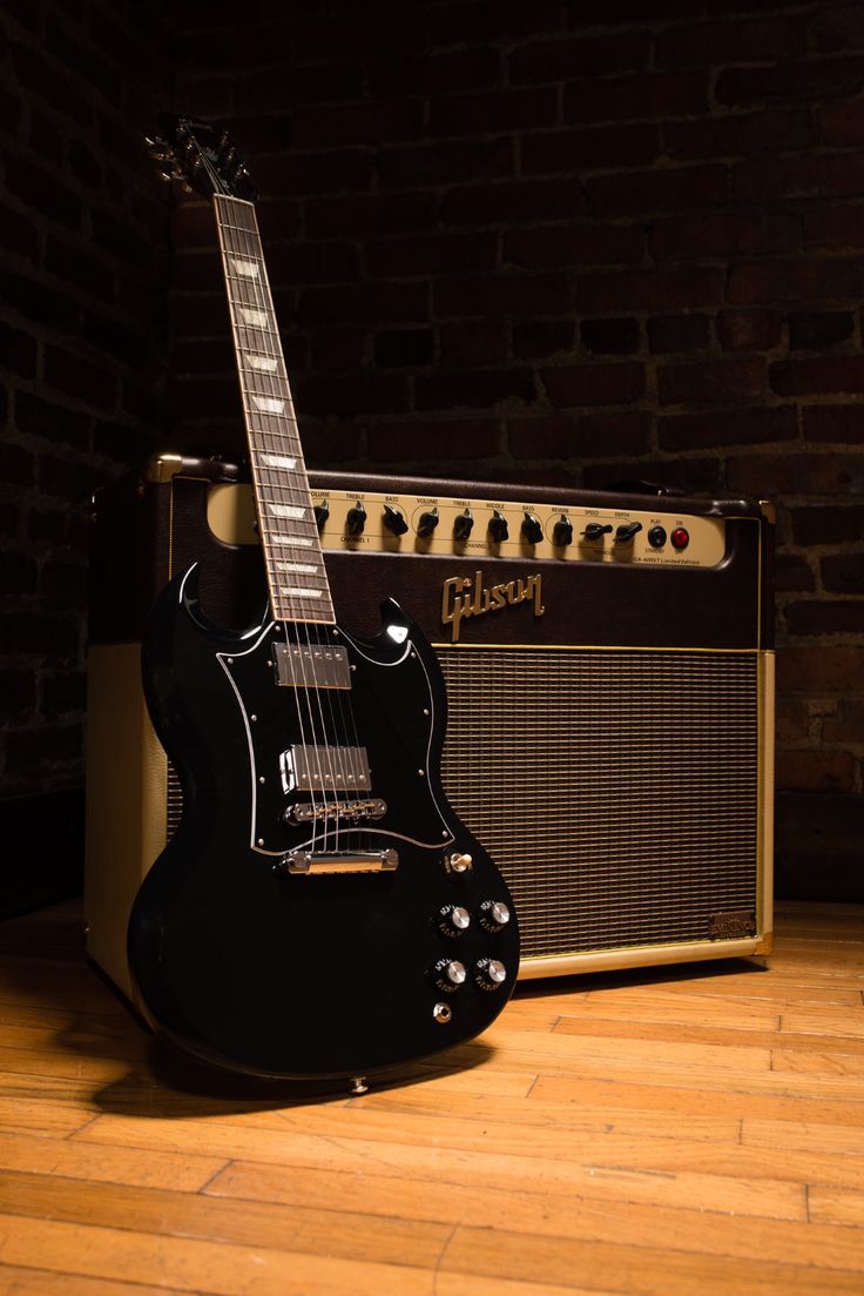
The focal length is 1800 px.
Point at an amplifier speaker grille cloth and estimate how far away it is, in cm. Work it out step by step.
Position in the image: (608, 787)
Opposite edges: (441, 652), (755, 908)
Span in pixels = √((755 − 441)² + (908 − 652)²) = 405 px
True span ≈ 41.9 cm
Depth = focal length × true span ÷ span in pixels = 1800 × 41.9 ÷ 405 = 186.2 cm
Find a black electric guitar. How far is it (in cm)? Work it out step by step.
Position in the image: (303, 779)
Opposite edges: (200, 125), (342, 1070)
Span in pixels = √((342 − 200)² + (1070 − 125)²) = 956 px
True span ≈ 83.1 cm
Depth = focal length × true span ÷ span in pixels = 1800 × 83.1 ÷ 956 = 156.5 cm
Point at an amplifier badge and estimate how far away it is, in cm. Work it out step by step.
Position in the image: (486, 598)
Opposite edges: (440, 605), (541, 589)
Span in pixels = √((541 − 440)² + (605 − 589)²) = 102 px
True span ≈ 10.3 cm
Depth = focal length × true span ÷ span in pixels = 1800 × 10.3 ÷ 102 = 181.8 cm
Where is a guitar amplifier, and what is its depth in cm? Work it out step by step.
Position in the image: (530, 689)
Opposite edges: (95, 595), (768, 756)
Span in pixels = √((768 − 95)² + (756 − 595)²) = 692 px
True span ≈ 71.1 cm
Depth = focal length × true span ÷ span in pixels = 1800 × 71.1 ÷ 692 = 184.9 cm
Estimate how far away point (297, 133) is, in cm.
246.4
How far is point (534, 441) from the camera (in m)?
2.379
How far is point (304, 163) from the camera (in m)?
2.461
